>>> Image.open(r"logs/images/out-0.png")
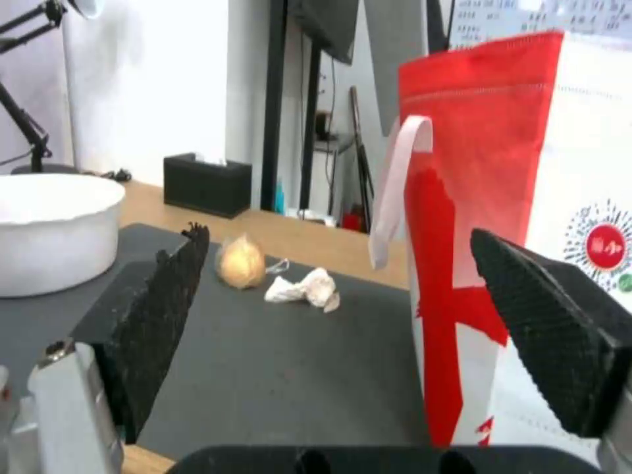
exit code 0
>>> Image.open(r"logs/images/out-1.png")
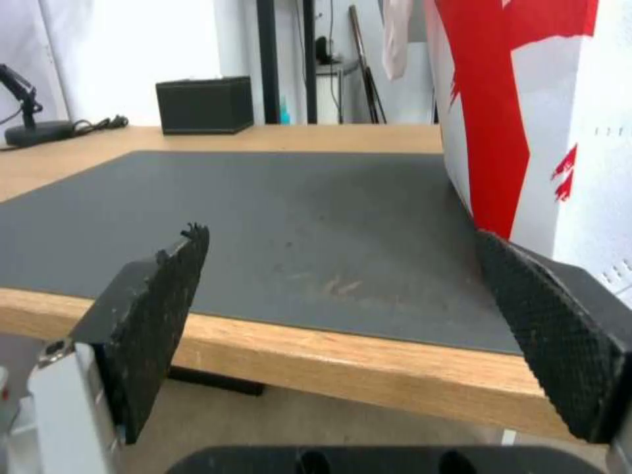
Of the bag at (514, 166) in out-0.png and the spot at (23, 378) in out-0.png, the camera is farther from the spot at (23, 378) in out-0.png.
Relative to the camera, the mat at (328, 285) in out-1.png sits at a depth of 26.8 cm.
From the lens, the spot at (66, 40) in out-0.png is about 97.5 cm away.
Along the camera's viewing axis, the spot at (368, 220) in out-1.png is 35.8 cm out.
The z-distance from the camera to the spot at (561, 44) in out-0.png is 20.7 cm.
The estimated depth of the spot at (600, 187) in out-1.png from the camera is 18.2 cm.
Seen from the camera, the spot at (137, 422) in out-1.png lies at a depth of 7.7 cm.
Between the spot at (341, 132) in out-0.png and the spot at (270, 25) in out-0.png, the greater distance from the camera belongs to the spot at (341, 132) in out-0.png.
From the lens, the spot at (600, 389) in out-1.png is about 7.1 cm away.
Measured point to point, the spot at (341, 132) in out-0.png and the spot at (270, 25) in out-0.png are 188.3 cm apart.
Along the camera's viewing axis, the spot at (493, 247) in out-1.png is 11.2 cm out.
